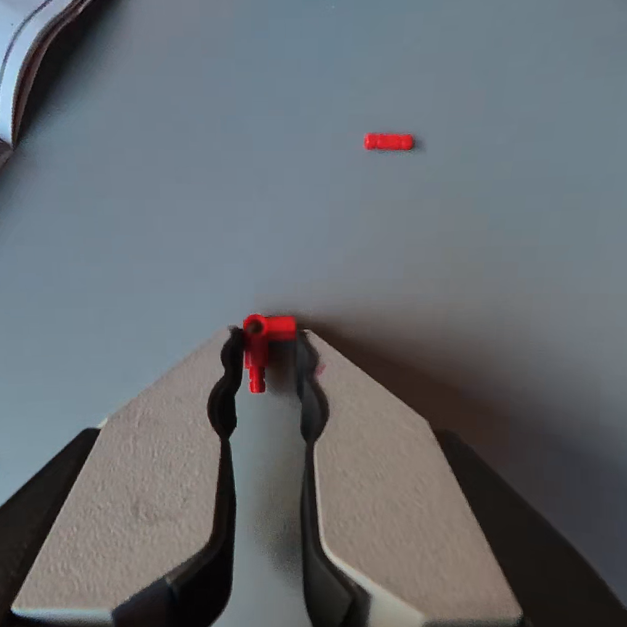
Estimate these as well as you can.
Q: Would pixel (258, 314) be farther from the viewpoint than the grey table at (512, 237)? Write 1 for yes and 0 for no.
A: 0
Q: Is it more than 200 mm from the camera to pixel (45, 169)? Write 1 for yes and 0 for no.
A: 0
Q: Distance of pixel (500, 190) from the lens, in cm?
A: 17.8 cm
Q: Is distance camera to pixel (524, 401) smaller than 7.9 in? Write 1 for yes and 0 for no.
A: 1
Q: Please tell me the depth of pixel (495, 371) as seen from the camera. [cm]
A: 16.0 cm
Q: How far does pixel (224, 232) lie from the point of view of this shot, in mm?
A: 164 mm
